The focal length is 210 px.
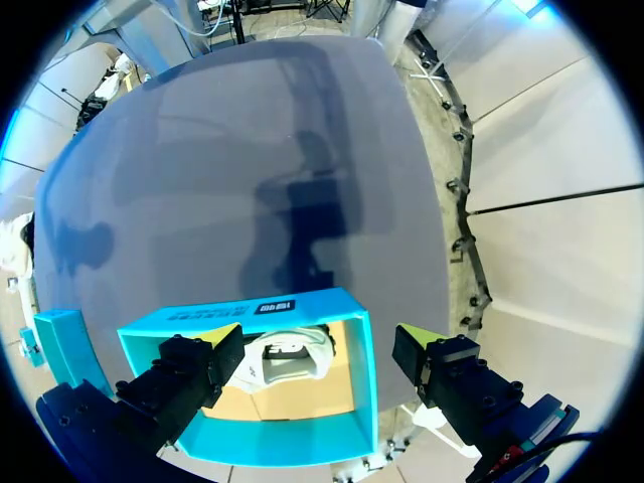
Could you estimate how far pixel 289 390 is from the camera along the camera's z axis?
13.85 inches

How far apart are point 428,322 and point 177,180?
0.588 m

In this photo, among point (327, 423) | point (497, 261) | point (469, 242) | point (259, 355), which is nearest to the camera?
point (259, 355)

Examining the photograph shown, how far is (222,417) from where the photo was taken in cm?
33.4

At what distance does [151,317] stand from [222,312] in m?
0.146

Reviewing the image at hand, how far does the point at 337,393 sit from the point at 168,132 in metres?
0.671

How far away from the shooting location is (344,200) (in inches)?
14.54

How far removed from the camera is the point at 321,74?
0.366 meters

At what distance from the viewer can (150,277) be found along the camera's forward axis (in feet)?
1.081

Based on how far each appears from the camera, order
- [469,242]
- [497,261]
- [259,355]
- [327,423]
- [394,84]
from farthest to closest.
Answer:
[469,242] > [497,261] > [394,84] > [327,423] > [259,355]

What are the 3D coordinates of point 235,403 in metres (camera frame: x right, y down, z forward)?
(-0.182, 0.337, 0.339)

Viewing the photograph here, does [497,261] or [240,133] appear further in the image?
[497,261]

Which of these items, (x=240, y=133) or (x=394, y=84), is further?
(x=394, y=84)

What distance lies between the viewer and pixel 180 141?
0.336 m

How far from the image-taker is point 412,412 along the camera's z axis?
90.1 cm

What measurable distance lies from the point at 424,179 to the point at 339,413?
531mm

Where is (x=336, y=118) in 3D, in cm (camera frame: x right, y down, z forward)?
(3.2, -25.5, 36.9)

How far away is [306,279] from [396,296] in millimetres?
175

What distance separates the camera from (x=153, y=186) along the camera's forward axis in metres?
0.330

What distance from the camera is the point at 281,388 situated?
0.350 metres

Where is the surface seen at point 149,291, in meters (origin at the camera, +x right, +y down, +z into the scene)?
(-0.355, 0.093, 0.329)

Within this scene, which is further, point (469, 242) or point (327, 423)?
point (469, 242)

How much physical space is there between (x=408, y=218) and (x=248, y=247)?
0.299 m
